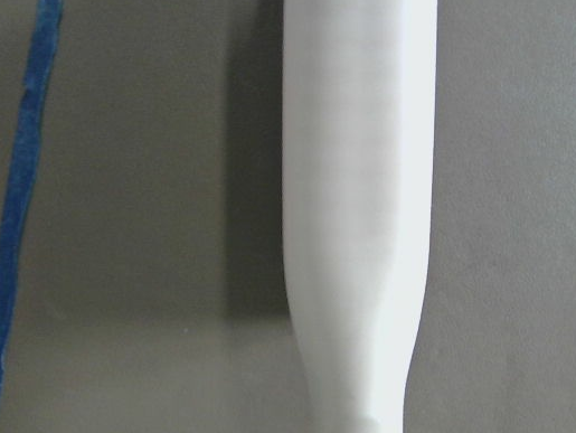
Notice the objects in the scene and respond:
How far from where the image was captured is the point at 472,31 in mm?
187

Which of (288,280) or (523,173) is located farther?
(523,173)

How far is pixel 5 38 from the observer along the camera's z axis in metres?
0.192

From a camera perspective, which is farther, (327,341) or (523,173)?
(523,173)

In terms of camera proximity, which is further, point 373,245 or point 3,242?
point 3,242

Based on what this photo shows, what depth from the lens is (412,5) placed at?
0.126 meters

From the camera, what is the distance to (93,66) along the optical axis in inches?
7.55

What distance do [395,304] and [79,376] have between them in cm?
13.5

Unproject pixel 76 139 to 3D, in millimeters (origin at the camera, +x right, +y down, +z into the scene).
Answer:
(-78, -29, 193)

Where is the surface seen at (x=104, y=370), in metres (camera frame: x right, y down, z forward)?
(-0.069, 0.058, 0.198)

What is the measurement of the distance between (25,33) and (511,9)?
18.0 centimetres

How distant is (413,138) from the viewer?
0.125 metres

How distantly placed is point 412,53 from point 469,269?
9.7 cm

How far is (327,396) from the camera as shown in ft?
0.383

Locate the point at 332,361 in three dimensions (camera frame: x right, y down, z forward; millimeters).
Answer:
(10, 33, 117)

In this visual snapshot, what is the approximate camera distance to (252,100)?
0.191 m

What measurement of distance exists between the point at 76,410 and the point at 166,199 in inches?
3.38

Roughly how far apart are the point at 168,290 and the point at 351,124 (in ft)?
0.352

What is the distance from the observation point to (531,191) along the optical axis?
0.624 ft

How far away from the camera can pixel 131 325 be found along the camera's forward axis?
19.7cm
